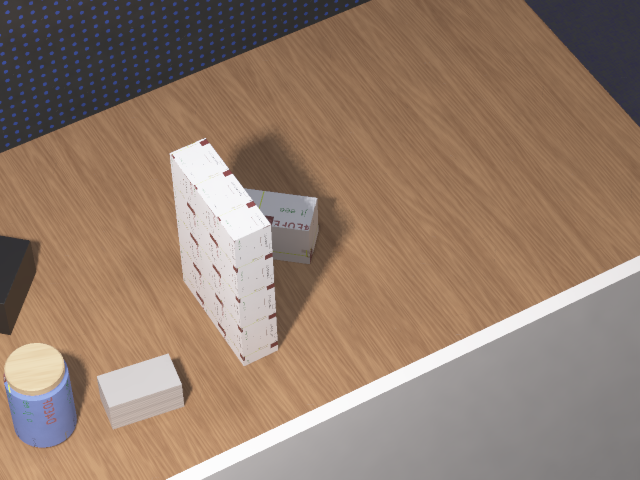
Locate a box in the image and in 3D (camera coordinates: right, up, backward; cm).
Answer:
(225, 251), at (-12.7, -1.5, -292.1)

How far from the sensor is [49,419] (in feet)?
9.65

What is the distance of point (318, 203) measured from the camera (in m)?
3.27

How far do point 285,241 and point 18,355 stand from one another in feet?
1.49

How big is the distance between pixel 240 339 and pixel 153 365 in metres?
0.13

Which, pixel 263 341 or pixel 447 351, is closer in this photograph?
pixel 447 351

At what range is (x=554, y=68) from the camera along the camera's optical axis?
11.289 ft

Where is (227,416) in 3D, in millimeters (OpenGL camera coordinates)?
(-128, -245, -3022)

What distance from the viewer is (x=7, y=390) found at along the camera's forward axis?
9.576 ft

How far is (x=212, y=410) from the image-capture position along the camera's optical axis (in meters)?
3.03

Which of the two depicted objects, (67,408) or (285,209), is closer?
(67,408)

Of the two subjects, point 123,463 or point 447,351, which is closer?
point 447,351

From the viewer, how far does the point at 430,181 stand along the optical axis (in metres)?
3.29

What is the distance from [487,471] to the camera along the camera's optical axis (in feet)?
9.36

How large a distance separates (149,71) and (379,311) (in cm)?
68.8

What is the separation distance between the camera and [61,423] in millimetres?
2964

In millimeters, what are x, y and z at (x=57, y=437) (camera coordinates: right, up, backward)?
(-359, -270, -2979)

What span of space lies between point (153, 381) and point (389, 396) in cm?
50.7
